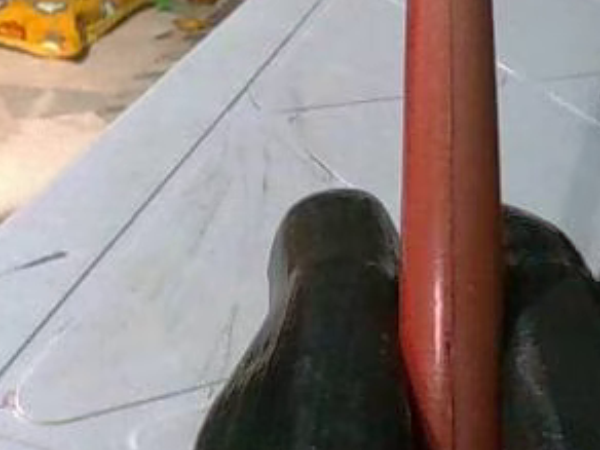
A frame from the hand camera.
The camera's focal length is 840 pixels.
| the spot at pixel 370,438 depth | 6.0 centimetres |
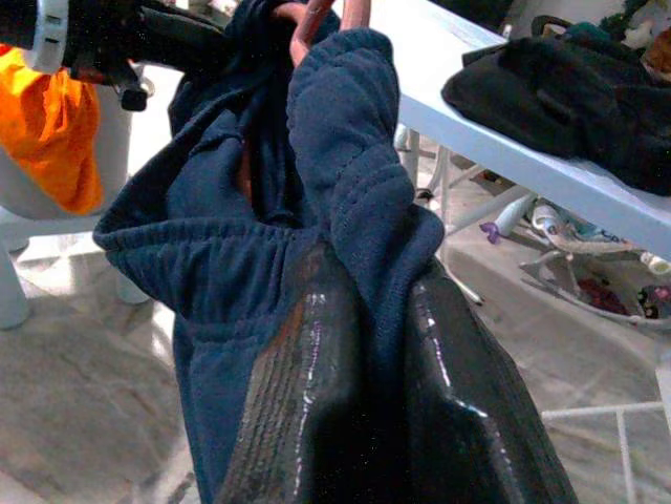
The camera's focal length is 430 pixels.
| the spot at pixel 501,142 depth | 54.5 centimetres |
